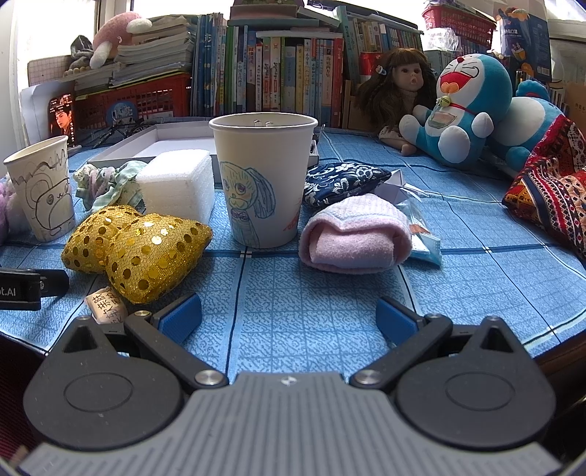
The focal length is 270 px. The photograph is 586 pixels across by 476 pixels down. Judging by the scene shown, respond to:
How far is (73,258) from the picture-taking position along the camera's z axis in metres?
0.15

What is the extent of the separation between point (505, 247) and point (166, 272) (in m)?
0.29

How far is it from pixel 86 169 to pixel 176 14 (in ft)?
1.73

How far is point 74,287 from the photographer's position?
14.9 cm

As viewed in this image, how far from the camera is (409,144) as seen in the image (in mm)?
468

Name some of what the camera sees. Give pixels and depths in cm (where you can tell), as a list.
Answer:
- Doraemon plush (469, 110): 34.9 cm
- dark blue floral pouch (340, 179): 20.8 cm
- rolled pink towel (353, 234): 16.7 cm
- white foam block (175, 187): 18.2 cm
- doll (395, 92): 48.3 cm
- patterned red cloth (549, 190)

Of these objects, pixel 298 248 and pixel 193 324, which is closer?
pixel 193 324

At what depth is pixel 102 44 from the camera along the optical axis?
16.77 inches

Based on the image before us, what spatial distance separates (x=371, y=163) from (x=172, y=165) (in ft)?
0.96

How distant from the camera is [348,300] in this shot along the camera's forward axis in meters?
0.16

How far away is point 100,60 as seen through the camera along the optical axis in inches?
16.74

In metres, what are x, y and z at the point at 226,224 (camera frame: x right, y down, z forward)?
(-0.055, -0.008, 0.227)

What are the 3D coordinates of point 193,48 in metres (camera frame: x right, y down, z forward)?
(-0.226, -0.431, 0.498)

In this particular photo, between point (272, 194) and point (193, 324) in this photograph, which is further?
point (272, 194)

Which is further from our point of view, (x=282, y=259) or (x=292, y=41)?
(x=292, y=41)

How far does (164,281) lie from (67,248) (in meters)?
0.09

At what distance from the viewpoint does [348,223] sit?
170mm

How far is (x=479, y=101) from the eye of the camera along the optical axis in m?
0.33
